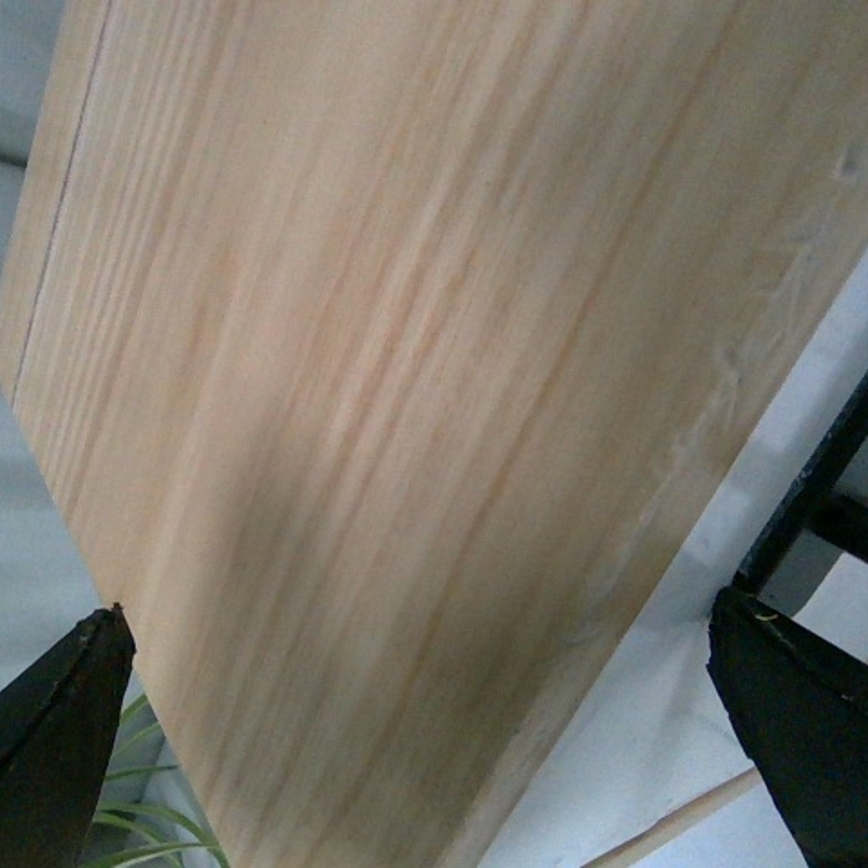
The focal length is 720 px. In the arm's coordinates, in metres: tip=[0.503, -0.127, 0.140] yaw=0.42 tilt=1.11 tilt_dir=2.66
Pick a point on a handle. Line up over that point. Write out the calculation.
Handle: at (839, 471)
Where the gripper would land: (395, 595)
Gap right in the picture ≈ 0.047 m
Gap up in the picture ≈ 0.016 m
Picture right, in the arm's axes = (cos(yaw), sin(yaw)) = (cos(0.42), sin(0.42)) = (0.913, 0.408)
Picture up, in the arm's axes = (-sin(yaw), cos(yaw)) = (-0.408, 0.913)
Move = gap right × picture right + gap up × picture up = 0.047 × (0.913, 0.408) + 0.016 × (-0.408, 0.913) = (0.036, 0.034) m
Goal = tip + move = (0.503, -0.127) + (0.036, 0.034) = (0.539, -0.093) m
Distance to move = √(0.036² + 0.034²) = 0.050 m
Lined up before the move (within 0.02 m)? 0.050 ≥ 0.02, so no
